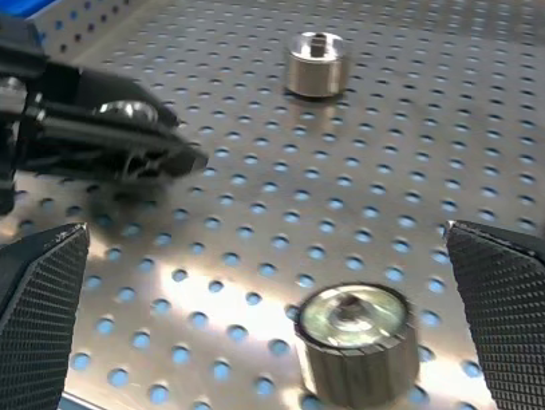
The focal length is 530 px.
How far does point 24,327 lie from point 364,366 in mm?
105

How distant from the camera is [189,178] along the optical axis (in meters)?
0.250

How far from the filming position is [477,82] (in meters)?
0.319

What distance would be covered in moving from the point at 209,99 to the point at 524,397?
243 mm

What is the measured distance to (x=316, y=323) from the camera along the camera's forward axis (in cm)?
16.6

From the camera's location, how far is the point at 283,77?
0.320m

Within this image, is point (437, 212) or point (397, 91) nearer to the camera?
point (437, 212)

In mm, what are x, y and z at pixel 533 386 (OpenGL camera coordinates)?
(38, -26, -84)

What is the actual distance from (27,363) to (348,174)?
0.201 meters

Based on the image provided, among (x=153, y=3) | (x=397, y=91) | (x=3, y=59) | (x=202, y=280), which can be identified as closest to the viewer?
(x=3, y=59)

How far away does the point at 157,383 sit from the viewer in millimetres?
176

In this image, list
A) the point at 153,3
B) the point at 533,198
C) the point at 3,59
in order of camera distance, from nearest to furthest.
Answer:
the point at 3,59 < the point at 533,198 < the point at 153,3

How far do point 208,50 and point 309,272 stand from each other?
7.50 inches

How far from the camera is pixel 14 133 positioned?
176mm

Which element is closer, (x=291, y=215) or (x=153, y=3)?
(x=291, y=215)

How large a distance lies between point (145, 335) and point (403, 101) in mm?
197

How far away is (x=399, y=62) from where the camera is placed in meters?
0.333

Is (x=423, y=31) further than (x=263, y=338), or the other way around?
(x=423, y=31)

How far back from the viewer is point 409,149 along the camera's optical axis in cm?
27.2

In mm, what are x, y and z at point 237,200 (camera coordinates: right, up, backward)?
(-16, 2, -241)

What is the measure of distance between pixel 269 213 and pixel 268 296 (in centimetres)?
4.4

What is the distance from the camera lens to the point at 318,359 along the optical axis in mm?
157

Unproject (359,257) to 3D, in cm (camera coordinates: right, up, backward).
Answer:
(3.4, -2.1, -22.0)
